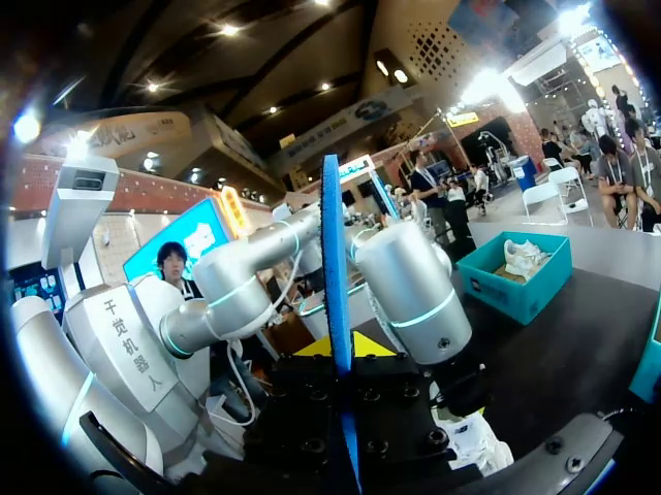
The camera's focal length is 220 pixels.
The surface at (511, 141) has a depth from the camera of 439 centimeters.
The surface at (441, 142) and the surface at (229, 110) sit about 614 centimeters from each other.
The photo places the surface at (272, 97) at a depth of 461 centimeters.
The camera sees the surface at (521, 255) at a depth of 60 centimeters.
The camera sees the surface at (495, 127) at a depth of 447 centimeters.
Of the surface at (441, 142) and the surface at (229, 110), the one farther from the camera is the surface at (441, 142).
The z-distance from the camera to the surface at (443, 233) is 259 centimeters.
